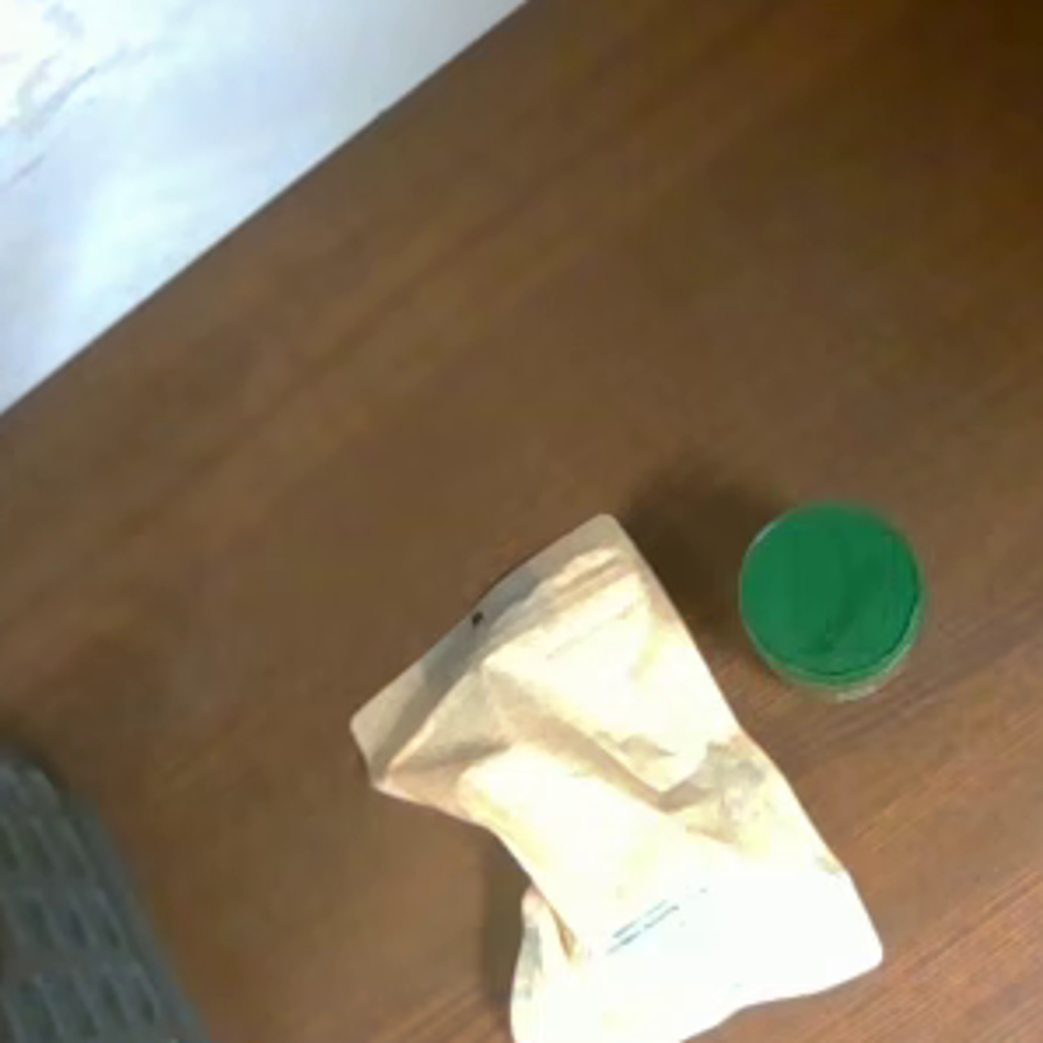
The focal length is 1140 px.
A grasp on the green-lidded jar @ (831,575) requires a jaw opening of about 0.06 m.
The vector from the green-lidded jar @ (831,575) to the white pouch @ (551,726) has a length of 0.14 m.
